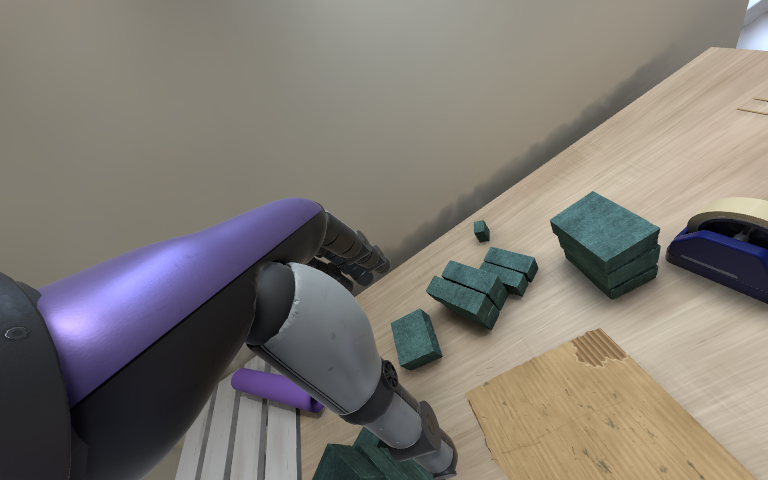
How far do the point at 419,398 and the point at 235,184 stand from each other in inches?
22.63

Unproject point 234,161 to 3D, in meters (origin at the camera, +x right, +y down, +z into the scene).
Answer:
(-0.296, -0.155, 0.533)

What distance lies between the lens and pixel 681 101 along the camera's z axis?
0.56m

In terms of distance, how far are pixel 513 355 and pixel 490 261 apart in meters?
0.18

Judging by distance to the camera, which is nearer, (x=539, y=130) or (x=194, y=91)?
(x=194, y=91)

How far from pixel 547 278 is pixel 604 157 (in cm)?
31.3

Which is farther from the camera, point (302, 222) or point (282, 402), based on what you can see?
point (282, 402)

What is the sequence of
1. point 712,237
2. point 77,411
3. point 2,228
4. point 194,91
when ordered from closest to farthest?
point 77,411 < point 712,237 < point 194,91 < point 2,228

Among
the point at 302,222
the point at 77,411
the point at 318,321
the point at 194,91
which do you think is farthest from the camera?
the point at 194,91

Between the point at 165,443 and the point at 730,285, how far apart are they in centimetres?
61.9

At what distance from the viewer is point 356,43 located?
46.7 centimetres

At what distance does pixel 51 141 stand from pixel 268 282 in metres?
0.61

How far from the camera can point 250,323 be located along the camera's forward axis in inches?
4.22

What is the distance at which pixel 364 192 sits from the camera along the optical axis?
654 mm

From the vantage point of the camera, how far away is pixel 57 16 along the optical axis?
362mm

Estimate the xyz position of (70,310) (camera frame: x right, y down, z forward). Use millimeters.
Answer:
(-79, 18, 68)

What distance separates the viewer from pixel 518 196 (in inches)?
26.05

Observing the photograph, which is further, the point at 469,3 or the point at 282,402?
the point at 282,402

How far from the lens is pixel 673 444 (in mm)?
333

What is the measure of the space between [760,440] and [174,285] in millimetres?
576

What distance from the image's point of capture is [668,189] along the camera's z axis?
0.49 meters

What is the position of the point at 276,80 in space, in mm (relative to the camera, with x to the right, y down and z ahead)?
(-187, -278, 469)

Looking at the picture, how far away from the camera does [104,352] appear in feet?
0.22
